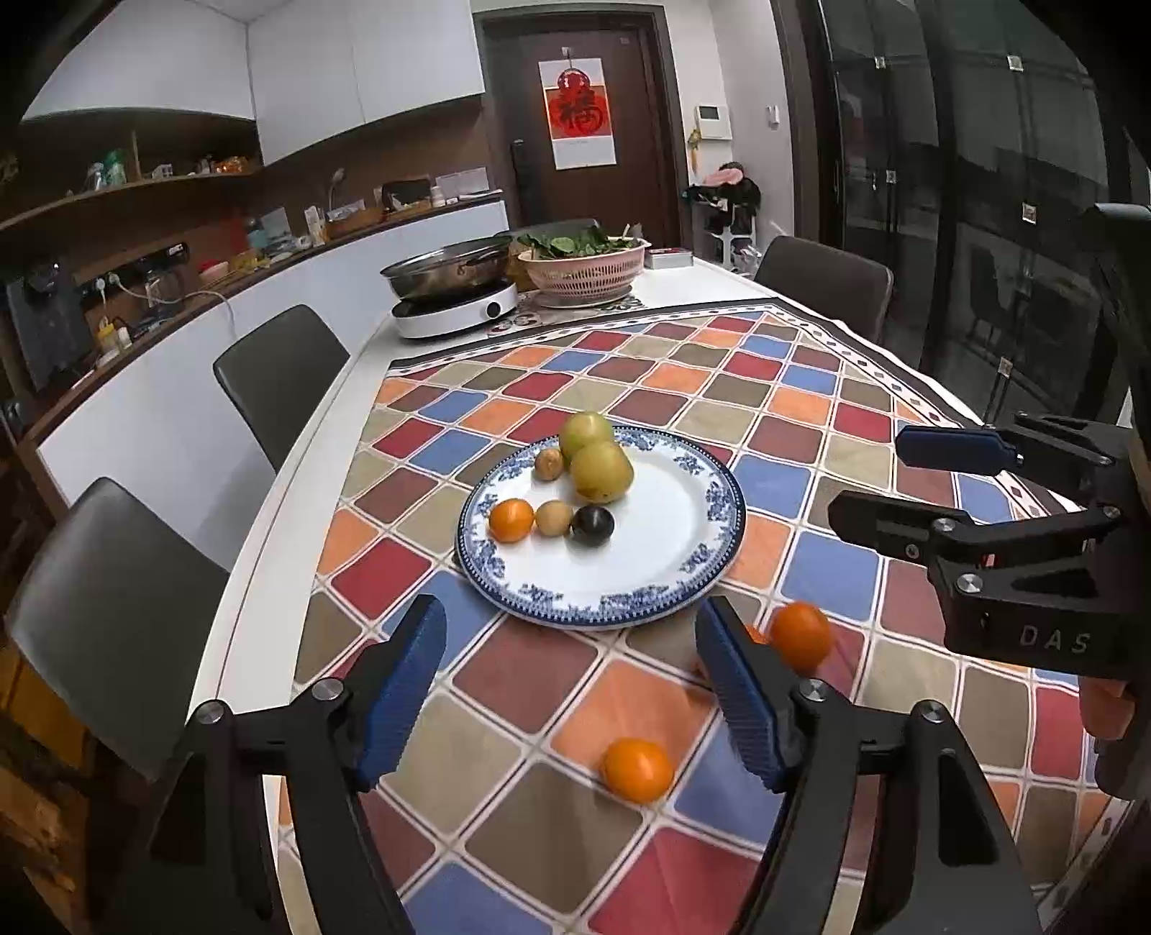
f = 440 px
With the blue-rimmed plate @ <681, 517> as reference, camera depth of the steel pot @ <461, 267>: farther.
With the blue-rimmed plate @ <681, 517> as the reference, the steel pot @ <461, 267> lies to the left in the picture.
The blue-rimmed plate @ <681, 517> is the target; the vertical direction the steel pot @ <461, 267> needs to travel in the image is down.
